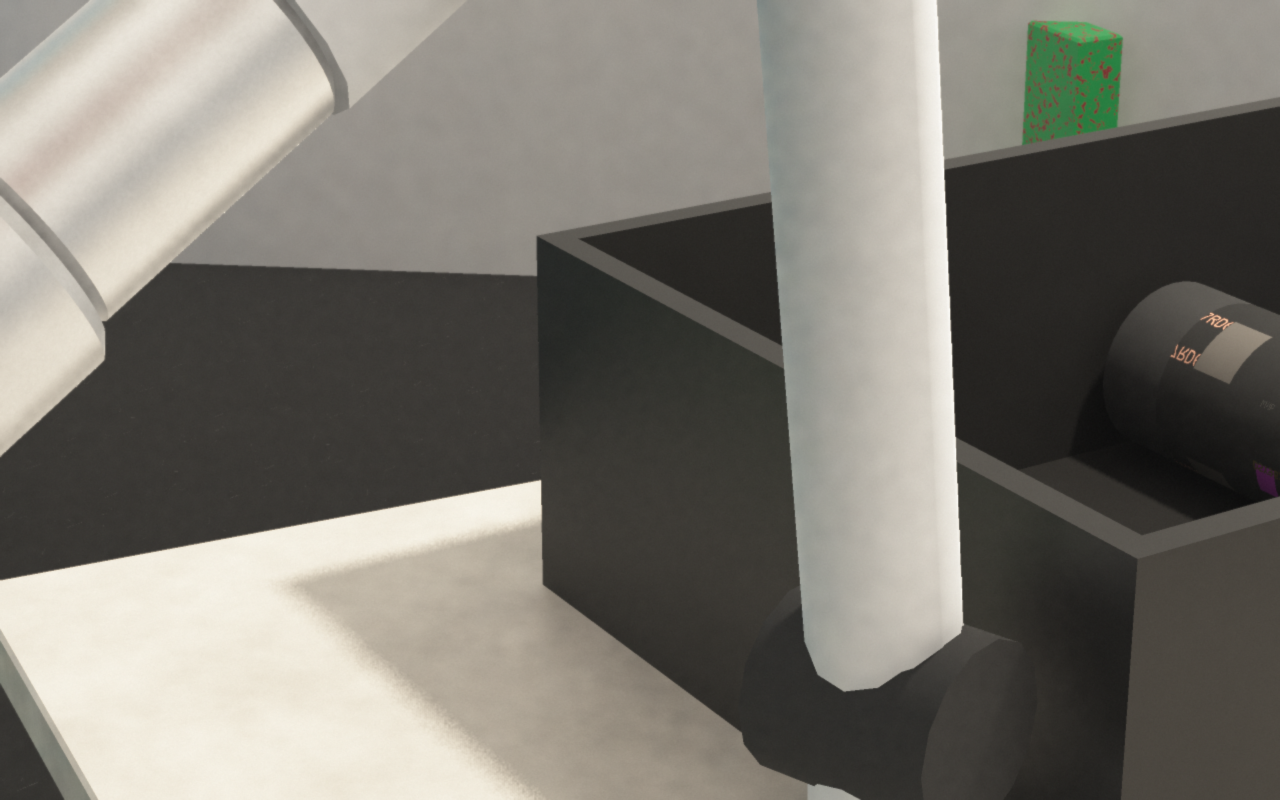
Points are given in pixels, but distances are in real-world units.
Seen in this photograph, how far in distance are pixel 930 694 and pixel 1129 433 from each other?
53.3 centimetres

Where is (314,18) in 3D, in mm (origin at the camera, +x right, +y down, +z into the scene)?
(-65, -76, 546)

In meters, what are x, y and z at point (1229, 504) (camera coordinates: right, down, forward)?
(0.290, 0.051, 1.341)

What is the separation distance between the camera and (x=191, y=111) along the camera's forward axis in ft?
1.763

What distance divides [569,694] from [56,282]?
0.662 metres

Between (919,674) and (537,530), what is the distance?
46.0 centimetres

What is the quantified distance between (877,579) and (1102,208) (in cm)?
53.2

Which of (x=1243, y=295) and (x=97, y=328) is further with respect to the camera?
(x=1243, y=295)

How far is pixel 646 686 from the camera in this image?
1.169m

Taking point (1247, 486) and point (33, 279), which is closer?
point (33, 279)

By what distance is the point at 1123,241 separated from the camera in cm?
137.1

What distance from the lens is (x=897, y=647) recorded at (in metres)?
0.883

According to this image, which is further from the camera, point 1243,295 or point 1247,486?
point 1243,295

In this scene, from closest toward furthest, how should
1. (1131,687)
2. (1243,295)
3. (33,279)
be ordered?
(33,279) < (1131,687) < (1243,295)

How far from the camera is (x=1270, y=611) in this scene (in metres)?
0.926

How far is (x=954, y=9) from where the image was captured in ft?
11.849

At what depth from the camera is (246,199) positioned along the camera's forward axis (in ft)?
12.564

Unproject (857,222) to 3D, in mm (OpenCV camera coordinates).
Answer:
(65, -53, 814)

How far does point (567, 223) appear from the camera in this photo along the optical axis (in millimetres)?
3786

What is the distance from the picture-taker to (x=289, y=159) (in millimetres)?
3800

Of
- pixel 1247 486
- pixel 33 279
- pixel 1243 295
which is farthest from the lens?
pixel 1243 295

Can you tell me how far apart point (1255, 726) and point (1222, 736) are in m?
0.015

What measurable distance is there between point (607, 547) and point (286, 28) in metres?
0.674
